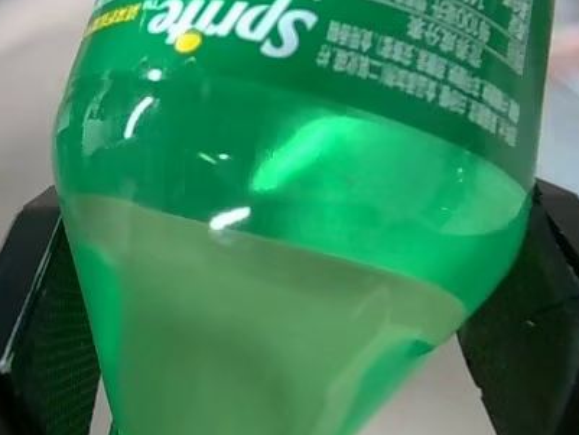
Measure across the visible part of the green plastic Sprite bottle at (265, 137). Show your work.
Actual span ≈ 5.4 cm
Edge pixels: (54, 137), (537, 137)
Span in the image = 537 − 54 = 483 px
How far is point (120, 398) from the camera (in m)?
0.066
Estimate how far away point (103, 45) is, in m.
0.061
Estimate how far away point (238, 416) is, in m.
0.063
